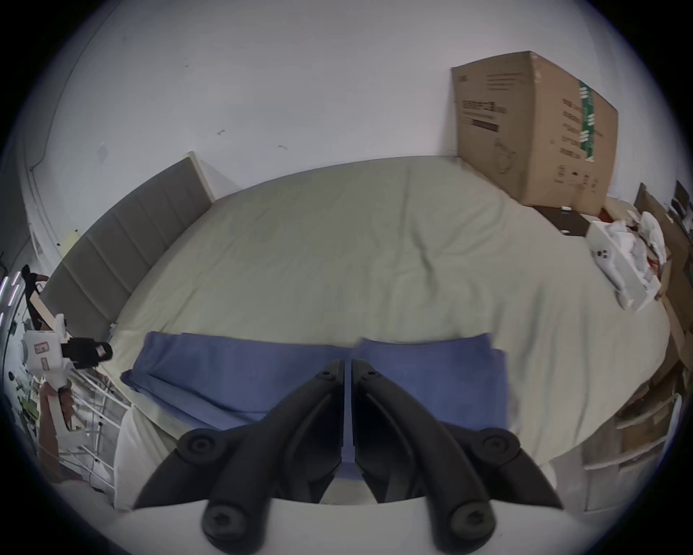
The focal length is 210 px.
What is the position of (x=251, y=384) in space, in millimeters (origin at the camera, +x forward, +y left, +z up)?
(245, 133, -151)

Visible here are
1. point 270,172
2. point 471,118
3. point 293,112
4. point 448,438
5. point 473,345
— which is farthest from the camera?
point 270,172

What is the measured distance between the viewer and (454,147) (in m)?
0.846

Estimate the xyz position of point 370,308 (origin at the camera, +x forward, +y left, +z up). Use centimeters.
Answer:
(31.5, -3.7, -4.8)

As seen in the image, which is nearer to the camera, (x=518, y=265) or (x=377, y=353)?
(x=377, y=353)

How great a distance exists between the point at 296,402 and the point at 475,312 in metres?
0.294

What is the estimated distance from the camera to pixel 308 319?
0.322 m

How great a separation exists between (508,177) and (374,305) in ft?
2.165

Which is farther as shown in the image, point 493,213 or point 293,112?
point 293,112

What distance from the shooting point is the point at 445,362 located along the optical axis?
223 mm

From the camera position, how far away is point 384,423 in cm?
6.2

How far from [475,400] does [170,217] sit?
1285 mm

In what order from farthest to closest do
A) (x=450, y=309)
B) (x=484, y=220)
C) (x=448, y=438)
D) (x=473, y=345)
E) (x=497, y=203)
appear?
(x=497, y=203)
(x=484, y=220)
(x=450, y=309)
(x=473, y=345)
(x=448, y=438)

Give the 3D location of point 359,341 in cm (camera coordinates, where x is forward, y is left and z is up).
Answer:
(27.8, -1.8, -8.9)

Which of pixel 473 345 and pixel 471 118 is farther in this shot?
pixel 471 118

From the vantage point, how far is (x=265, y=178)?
104.1 cm

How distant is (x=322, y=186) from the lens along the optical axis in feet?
2.480

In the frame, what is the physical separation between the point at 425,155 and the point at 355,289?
0.945 m

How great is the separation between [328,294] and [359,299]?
56mm

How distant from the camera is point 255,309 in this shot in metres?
0.358

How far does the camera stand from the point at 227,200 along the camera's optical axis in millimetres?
1008

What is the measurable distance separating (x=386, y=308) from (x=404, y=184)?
0.503 metres

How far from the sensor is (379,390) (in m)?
0.075
